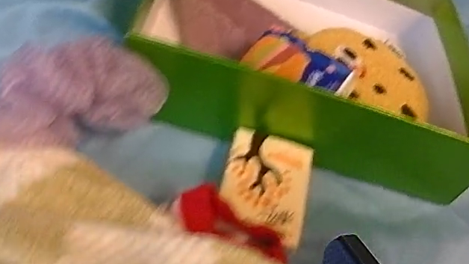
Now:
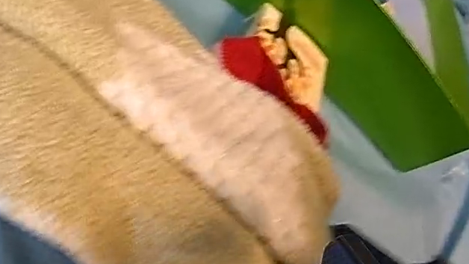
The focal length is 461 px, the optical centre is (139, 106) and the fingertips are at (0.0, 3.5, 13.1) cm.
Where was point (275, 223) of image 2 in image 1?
out of view
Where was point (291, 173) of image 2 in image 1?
out of view
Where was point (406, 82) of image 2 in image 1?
[408, 134]
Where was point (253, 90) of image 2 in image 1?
[191, 239]
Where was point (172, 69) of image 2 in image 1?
[112, 252]
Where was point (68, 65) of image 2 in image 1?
out of view
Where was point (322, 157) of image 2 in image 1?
out of view
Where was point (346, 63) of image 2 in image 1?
[337, 144]
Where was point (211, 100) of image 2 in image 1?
out of view
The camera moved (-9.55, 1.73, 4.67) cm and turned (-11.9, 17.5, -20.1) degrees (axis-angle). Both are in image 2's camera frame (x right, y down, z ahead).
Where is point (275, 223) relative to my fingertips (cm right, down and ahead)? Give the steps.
Match in image 1: out of view, so can't triangulate
Depth ~ 13.0 cm
Right of the camera ~ 4.1 cm
Down from the camera ~ 3.5 cm
From the fingertips = (right, down, depth) - fingertips = (4.1, 3.5, 13.0) - (0.0, 3.5, 13.1) = (4.1, 0.0, -0.1) cm
Between the fingers? maybe
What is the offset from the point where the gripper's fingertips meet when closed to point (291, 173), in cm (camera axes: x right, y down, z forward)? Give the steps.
Match in image 1: out of view, so can't triangulate
Depth ~ 13.9 cm
Right of the camera ~ 4.8 cm
Down from the camera ~ 2.1 cm
From the fingertips = (right, down, depth) - fingertips = (4.8, 2.1, 13.9) - (0.0, 3.5, 13.1) = (4.8, -1.4, 0.8) cm
Between the fingers? maybe
